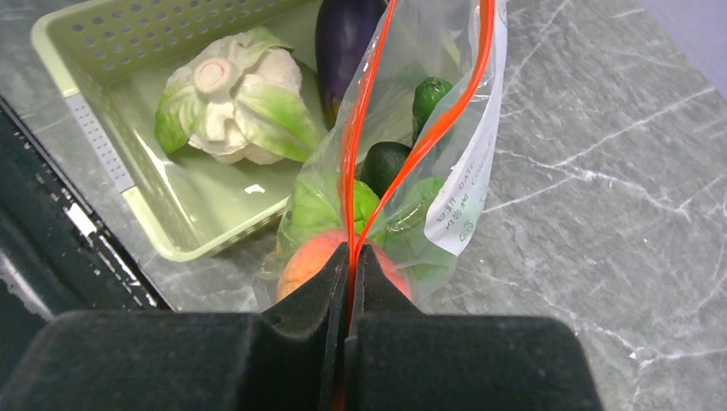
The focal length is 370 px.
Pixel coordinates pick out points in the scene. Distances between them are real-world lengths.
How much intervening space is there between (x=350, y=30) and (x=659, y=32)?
1.570 ft

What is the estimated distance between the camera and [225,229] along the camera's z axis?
0.335m

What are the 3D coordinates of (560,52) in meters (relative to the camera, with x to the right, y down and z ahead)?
(0.245, -0.195, 0.476)

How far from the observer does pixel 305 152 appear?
1.002 feet

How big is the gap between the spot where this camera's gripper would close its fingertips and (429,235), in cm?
3.7

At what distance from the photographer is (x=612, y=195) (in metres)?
0.444

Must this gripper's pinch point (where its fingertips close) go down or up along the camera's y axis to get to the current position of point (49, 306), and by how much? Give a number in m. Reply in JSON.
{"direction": "down", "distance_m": 0.064}

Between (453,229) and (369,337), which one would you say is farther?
(453,229)

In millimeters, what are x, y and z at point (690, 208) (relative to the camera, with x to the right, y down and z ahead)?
(405, 6, 465)

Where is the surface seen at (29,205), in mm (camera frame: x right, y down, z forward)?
(-286, 1, 309)

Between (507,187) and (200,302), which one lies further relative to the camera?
(507,187)

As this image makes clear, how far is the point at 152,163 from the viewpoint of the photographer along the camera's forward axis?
13.14 inches

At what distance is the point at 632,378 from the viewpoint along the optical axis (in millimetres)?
395

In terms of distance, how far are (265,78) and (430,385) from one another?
0.303 meters

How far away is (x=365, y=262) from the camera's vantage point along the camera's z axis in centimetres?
11.8

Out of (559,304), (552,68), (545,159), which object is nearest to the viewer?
(559,304)

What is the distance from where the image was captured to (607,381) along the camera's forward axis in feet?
1.274

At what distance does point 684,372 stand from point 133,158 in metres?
0.595

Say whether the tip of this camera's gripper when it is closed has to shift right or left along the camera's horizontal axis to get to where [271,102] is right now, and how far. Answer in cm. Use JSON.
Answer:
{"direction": "left", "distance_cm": 7.0}

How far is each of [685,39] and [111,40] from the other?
27.49 inches

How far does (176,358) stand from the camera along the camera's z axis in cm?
3.1

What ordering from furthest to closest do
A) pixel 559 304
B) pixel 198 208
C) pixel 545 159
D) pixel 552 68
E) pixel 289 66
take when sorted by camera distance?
pixel 552 68 → pixel 545 159 → pixel 559 304 → pixel 198 208 → pixel 289 66

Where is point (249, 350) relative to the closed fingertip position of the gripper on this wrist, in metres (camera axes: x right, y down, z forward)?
(-0.005, -0.006, -0.116)

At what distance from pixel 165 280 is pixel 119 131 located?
0.426 feet

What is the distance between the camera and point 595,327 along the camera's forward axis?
39.9cm

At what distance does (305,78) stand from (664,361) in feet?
1.640

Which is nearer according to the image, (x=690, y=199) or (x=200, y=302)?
(x=200, y=302)
